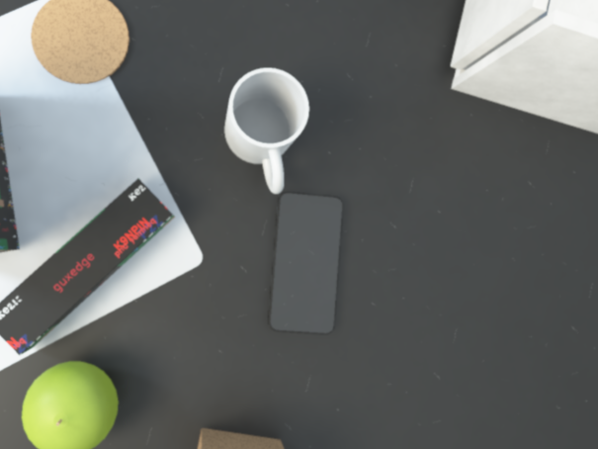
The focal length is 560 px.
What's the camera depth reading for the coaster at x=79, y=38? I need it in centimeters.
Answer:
55 cm, roughly.
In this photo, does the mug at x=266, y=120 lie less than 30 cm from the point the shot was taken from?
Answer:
nope
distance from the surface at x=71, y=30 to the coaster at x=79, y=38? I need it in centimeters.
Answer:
Around 1 cm, point to point.
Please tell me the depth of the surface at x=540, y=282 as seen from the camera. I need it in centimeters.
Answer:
I'd say 62 cm.
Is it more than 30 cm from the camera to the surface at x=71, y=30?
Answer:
yep
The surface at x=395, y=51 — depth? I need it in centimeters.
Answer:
That's 60 cm.
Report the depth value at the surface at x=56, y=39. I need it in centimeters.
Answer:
The depth is 54 cm.
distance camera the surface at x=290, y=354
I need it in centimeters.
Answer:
The depth is 57 cm.
